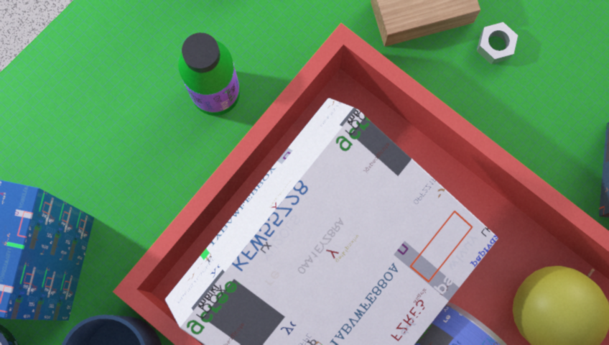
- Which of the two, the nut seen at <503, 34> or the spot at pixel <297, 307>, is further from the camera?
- the nut seen at <503, 34>
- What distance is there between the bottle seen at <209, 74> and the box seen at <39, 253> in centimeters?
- 19.6 centimeters
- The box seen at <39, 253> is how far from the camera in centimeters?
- 67.3 centimeters
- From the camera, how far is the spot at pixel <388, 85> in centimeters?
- 77.0 centimeters
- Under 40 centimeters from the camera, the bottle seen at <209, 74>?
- no
